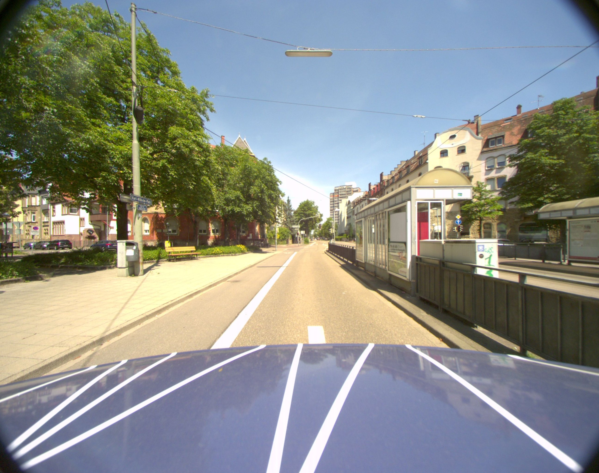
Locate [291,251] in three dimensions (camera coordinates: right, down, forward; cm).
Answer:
(-112, 165, 2717)

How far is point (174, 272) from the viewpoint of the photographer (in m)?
9.53

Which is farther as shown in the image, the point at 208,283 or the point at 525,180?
the point at 525,180

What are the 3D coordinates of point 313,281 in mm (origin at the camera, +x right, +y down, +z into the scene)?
(490, 1600, 7908)

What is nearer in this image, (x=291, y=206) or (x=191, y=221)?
(x=191, y=221)

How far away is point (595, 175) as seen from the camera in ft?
52.5

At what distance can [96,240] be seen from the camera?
4137 cm

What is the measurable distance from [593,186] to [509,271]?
13.8 m

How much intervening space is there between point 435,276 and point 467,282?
684 millimetres

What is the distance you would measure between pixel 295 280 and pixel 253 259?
8.15 metres

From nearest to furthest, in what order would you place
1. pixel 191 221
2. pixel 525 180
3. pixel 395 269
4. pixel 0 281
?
1. pixel 395 269
2. pixel 0 281
3. pixel 525 180
4. pixel 191 221

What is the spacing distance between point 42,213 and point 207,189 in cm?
5510

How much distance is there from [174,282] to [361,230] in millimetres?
7456

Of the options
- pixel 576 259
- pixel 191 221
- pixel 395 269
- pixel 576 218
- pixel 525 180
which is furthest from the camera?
pixel 191 221

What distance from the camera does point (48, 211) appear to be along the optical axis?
43.8m

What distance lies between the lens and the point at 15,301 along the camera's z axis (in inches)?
200

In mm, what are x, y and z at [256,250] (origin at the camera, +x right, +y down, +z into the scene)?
(-5183, 1306, 24624)

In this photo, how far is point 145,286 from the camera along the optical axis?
6.88 m

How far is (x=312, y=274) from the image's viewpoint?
9431 millimetres

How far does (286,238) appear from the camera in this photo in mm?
46474

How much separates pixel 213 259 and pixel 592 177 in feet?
91.6

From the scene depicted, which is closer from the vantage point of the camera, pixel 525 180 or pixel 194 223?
pixel 525 180

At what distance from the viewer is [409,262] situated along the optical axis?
4.84m
